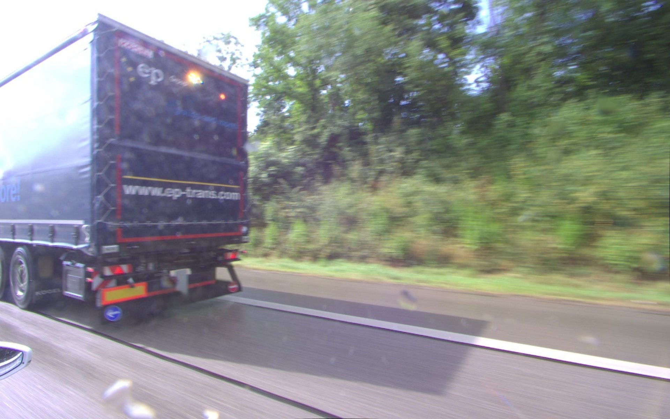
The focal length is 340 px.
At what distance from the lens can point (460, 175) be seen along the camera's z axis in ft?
37.6

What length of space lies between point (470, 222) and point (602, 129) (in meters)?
5.58

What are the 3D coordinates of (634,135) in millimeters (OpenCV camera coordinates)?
(9840, -2536, 11286)

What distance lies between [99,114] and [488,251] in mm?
9669

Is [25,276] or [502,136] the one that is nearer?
[25,276]

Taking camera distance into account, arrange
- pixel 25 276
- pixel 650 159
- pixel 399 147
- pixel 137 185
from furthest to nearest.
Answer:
pixel 399 147
pixel 650 159
pixel 25 276
pixel 137 185

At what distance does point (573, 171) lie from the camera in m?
10.9

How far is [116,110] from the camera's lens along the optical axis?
4.11 metres

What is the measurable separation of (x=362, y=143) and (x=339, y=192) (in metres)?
4.66

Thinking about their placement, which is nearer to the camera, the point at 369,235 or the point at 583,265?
the point at 583,265

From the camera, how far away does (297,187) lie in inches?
673

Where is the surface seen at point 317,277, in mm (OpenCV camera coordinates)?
(-510, 1620, 9417)

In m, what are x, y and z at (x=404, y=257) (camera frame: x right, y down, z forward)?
(2.22, 1.31, 11.06)

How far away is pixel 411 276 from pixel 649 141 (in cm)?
798

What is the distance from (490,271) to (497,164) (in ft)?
17.0

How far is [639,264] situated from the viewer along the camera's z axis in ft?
26.3

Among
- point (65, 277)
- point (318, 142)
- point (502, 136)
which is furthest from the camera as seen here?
point (318, 142)

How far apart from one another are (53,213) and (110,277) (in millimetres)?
1712

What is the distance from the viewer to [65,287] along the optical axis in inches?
216

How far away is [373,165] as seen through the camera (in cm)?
1672

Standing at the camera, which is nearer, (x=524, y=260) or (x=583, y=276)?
(x=583, y=276)

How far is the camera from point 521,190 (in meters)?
11.2

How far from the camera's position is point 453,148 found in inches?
597
